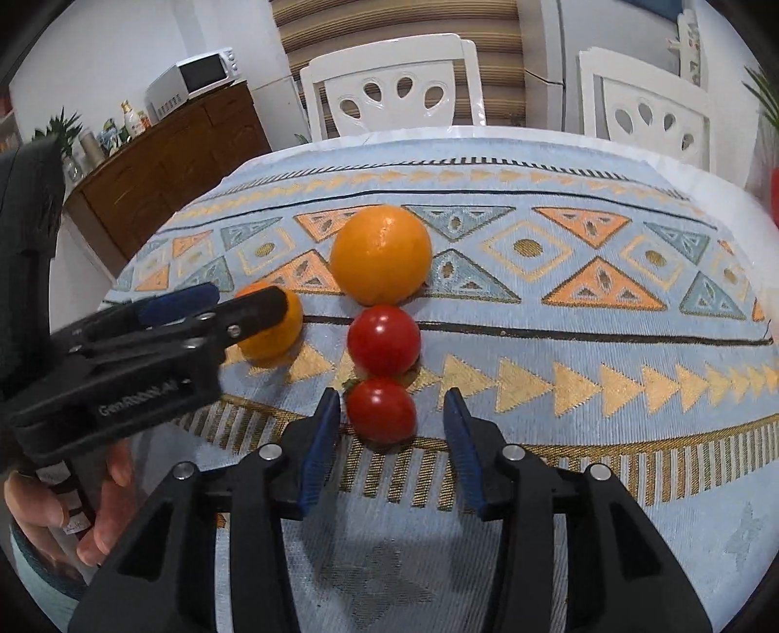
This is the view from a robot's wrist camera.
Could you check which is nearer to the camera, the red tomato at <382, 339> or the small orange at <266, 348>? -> The red tomato
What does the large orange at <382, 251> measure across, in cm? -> 5.2 centimeters
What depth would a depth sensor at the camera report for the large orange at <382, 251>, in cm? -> 14.3 centimeters
